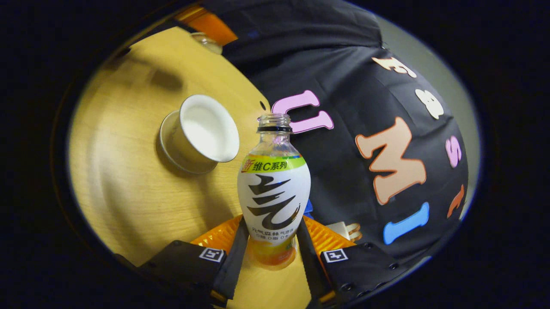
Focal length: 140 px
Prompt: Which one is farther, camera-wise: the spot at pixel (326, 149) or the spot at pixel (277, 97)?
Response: the spot at pixel (277, 97)

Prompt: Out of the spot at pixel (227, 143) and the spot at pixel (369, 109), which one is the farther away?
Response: the spot at pixel (369, 109)

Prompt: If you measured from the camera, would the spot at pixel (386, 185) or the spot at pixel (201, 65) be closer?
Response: the spot at pixel (201, 65)

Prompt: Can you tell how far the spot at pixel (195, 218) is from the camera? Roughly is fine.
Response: 13 cm

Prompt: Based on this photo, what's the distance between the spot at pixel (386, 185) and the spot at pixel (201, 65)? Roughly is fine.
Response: 94 cm

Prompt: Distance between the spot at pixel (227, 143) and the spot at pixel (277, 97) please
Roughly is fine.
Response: 76 cm

